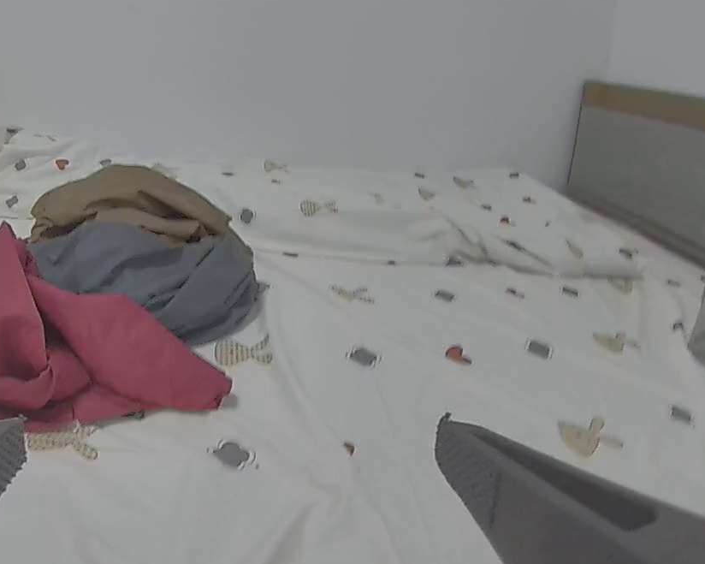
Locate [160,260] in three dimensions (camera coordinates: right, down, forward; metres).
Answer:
(-0.246, -0.024, 0.539)

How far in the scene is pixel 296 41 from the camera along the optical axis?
1204 millimetres

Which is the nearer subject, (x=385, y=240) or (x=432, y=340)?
(x=432, y=340)

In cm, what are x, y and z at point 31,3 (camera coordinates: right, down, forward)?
(-94.0, -84.1, 93.3)

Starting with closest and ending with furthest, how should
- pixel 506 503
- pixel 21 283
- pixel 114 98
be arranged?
pixel 506 503 < pixel 21 283 < pixel 114 98

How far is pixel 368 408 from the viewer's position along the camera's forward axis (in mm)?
534

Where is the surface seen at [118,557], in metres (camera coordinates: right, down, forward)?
(-0.171, 0.232, 0.301)

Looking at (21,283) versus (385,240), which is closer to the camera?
(21,283)

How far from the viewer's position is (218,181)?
3.429 ft

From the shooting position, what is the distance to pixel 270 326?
0.643 m

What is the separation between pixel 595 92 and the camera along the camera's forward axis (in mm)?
1499

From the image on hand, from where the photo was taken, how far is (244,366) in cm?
56.0

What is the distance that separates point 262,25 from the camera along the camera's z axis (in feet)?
3.791

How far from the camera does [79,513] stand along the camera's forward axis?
0.323m

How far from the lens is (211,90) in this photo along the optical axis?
47.15 inches

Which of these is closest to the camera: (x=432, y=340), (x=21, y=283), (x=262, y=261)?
(x=21, y=283)

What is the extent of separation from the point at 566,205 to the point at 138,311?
112.3cm

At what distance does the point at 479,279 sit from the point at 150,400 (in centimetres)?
66.9

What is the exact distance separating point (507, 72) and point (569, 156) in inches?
17.05

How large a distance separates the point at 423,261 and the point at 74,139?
1.012 m

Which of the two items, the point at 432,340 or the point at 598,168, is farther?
the point at 598,168

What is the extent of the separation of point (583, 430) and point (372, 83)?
112.9 cm

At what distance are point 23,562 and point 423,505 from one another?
0.351 metres
